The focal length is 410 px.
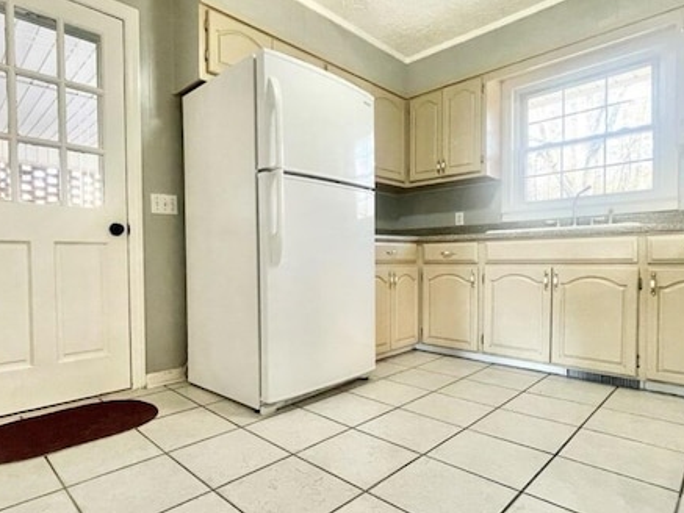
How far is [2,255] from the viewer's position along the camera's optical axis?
5.49 ft

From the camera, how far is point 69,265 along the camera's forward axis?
1875 mm

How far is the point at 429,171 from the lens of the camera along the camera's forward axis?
3.46 meters

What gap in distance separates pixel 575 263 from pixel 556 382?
0.69m

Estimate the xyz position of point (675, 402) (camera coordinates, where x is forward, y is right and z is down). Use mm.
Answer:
(2129, 1603, 719)

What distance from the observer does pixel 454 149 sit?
10.9 ft

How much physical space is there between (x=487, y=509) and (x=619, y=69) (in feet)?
9.76

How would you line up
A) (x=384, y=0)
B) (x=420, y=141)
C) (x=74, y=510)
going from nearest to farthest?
(x=74, y=510)
(x=384, y=0)
(x=420, y=141)

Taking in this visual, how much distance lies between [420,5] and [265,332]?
8.12 ft

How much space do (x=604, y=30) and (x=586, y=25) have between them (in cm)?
12

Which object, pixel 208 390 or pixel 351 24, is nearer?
pixel 208 390

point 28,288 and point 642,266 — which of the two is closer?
point 28,288

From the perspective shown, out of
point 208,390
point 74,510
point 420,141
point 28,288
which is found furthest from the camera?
point 420,141

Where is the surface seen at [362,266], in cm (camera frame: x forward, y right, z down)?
(226, 10, 6)

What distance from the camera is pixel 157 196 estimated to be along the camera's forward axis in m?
2.20

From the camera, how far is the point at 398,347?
2.95m

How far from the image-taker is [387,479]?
51.3 inches

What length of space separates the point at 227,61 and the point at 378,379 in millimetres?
1991

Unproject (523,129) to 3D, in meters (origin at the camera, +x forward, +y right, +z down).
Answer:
(3.33, 1.37, -0.98)

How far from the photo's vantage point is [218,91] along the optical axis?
200 cm

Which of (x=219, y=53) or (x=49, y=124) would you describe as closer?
(x=49, y=124)

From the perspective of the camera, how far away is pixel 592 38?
2800 millimetres

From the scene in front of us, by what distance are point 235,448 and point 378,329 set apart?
145 centimetres
